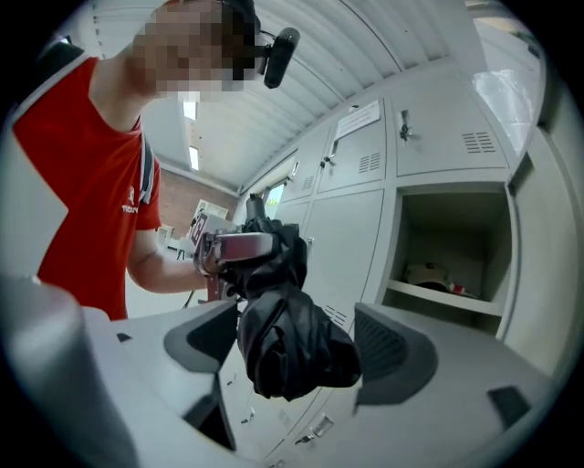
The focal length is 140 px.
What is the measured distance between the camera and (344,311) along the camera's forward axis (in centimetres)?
28.7

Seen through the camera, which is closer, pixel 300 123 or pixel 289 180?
pixel 289 180

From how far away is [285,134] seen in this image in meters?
1.951

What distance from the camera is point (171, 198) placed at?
3.470 m

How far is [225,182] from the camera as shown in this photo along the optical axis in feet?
14.587

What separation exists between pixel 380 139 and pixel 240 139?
9.080ft

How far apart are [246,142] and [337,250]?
9.371 ft

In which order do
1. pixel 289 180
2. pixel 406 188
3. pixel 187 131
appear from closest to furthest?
pixel 406 188, pixel 289 180, pixel 187 131

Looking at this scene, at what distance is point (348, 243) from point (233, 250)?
0.925 feet

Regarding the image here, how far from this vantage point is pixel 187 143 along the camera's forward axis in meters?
2.317

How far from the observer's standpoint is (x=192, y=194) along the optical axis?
12.487 ft

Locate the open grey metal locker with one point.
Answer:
[452,233]

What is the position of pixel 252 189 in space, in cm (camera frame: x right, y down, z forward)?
(-120.1, -130.7, 385.1)

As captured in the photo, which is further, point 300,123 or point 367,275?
point 300,123

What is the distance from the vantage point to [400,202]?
0.271 m

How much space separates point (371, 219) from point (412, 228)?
1.206 feet

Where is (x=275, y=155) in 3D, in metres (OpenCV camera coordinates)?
(-0.354, -1.533, 2.474)

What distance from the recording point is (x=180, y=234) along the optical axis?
3727 mm
